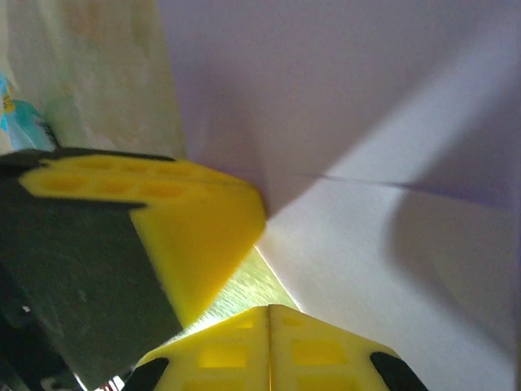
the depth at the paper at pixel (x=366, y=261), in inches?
3.3 in
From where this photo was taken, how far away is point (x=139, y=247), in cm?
7.2 cm
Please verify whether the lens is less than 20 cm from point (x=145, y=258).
Yes
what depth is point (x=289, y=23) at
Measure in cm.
7.6 cm
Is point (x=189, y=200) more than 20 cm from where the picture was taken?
No
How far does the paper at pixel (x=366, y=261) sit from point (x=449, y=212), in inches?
1.0 in
